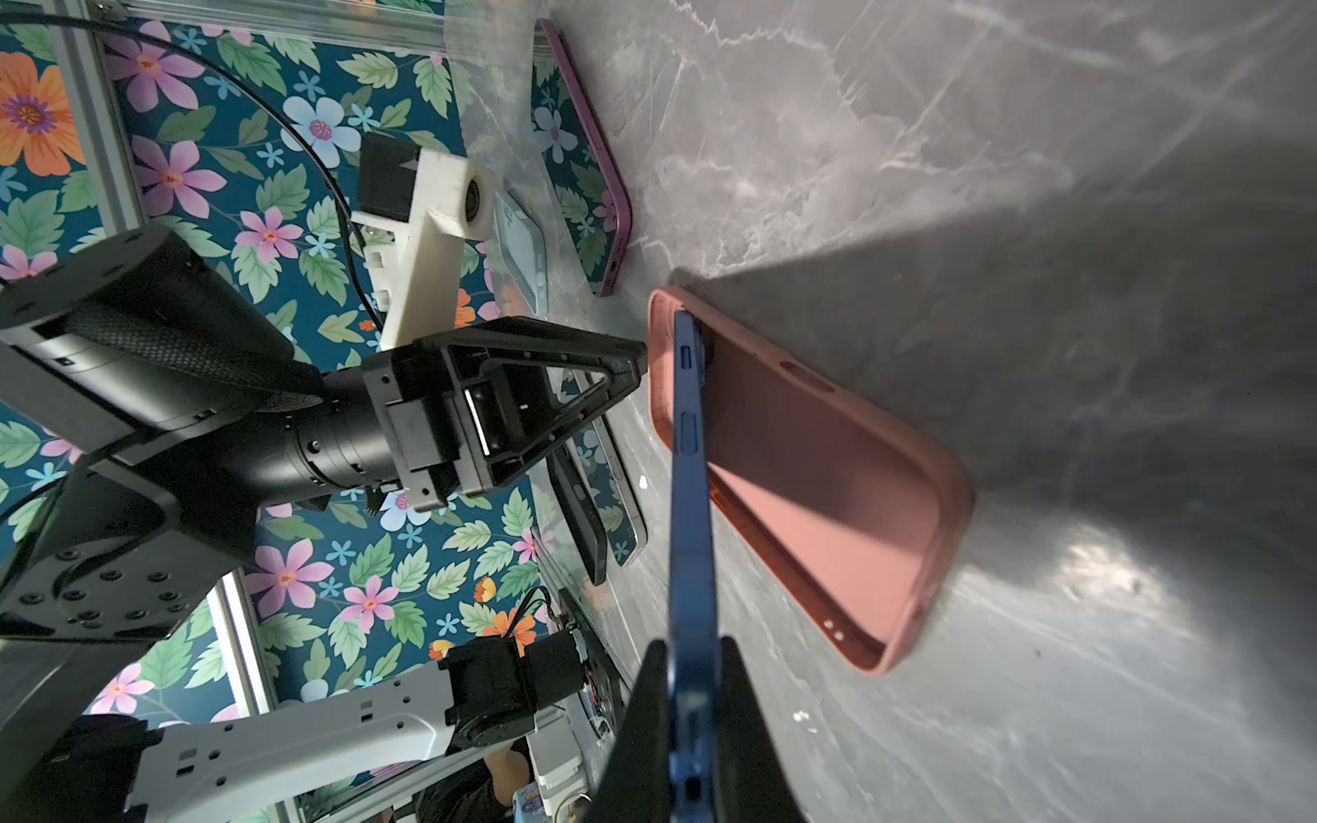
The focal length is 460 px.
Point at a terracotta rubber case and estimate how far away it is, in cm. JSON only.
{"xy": [844, 495], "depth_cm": 14.1}
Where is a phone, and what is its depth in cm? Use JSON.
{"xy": [592, 198], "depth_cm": 26.5}
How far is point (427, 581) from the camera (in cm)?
75.2
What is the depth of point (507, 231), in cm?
51.0
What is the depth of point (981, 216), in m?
0.10
